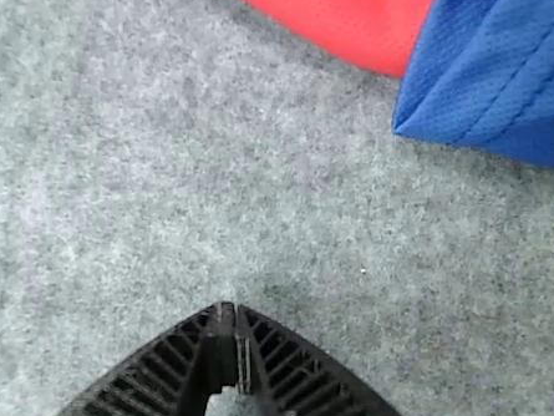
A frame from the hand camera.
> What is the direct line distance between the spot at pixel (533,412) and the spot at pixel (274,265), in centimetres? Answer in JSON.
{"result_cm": 6.6}
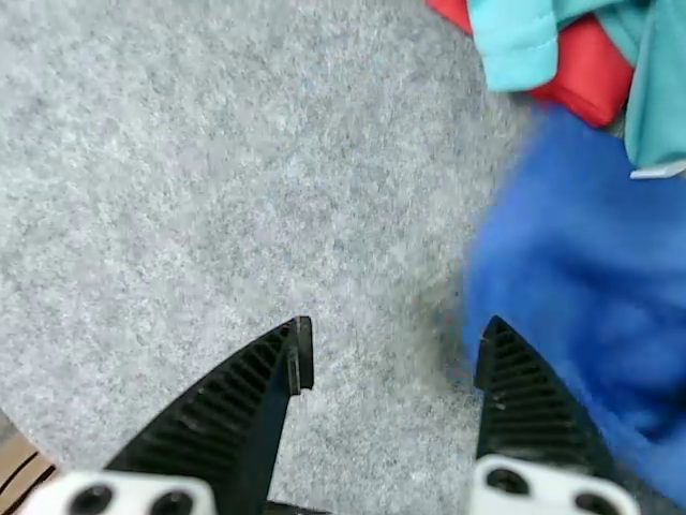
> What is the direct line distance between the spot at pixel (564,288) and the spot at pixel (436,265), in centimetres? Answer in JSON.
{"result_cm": 4.8}
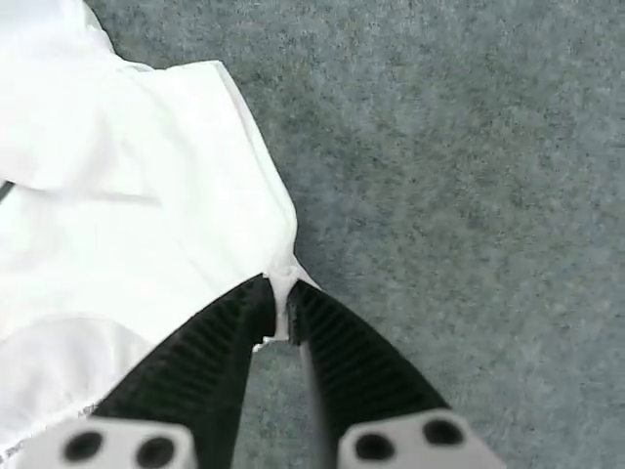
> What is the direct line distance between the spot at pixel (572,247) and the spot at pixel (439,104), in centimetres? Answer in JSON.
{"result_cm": 12.0}
